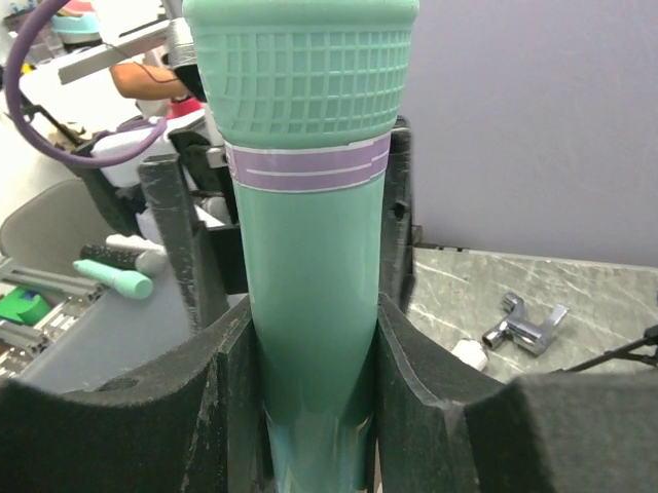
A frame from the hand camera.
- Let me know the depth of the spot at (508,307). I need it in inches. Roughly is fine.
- 22 inches
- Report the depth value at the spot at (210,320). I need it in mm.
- 226 millimetres
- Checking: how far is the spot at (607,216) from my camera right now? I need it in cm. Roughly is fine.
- 59 centimetres
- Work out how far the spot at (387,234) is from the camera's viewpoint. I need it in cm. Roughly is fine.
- 22 centimetres
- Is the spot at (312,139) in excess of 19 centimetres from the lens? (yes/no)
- no
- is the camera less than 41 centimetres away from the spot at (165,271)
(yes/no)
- no
